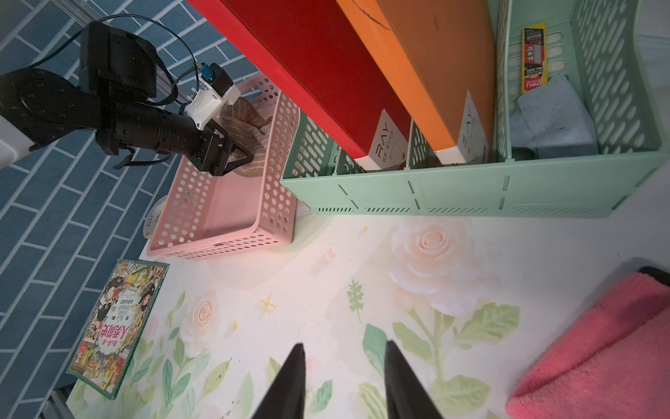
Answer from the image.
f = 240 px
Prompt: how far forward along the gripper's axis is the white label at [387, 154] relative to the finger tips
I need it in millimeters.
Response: about 200 mm

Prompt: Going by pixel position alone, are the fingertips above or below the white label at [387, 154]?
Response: below

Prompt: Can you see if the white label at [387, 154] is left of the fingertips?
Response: nope

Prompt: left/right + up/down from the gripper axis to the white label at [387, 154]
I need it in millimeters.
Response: right 54 mm / up 28 mm

